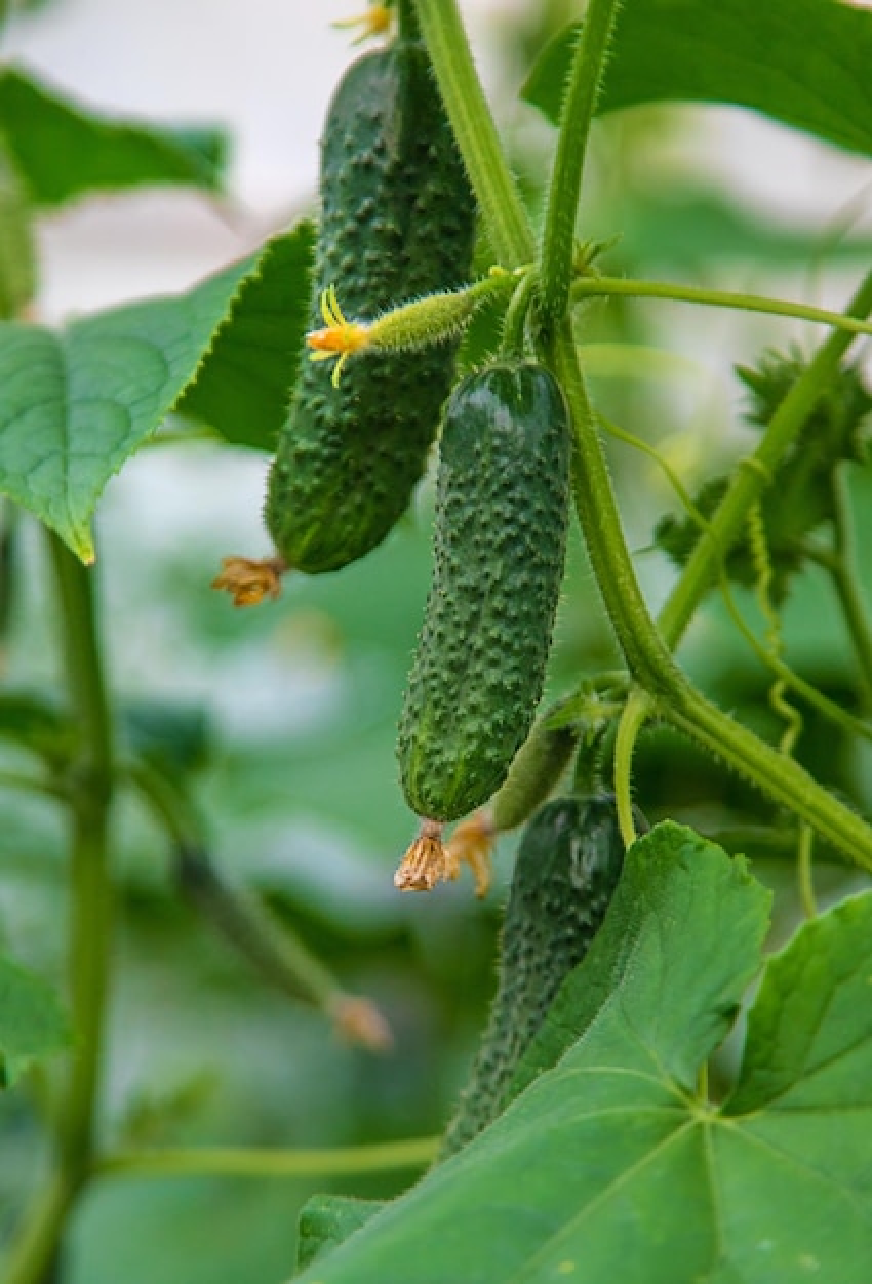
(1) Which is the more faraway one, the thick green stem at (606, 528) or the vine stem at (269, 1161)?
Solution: the vine stem
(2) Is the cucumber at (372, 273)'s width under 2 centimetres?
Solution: nope
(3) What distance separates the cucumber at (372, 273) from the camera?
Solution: 60.7 centimetres
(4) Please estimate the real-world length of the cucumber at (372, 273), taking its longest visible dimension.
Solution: 11.3 centimetres
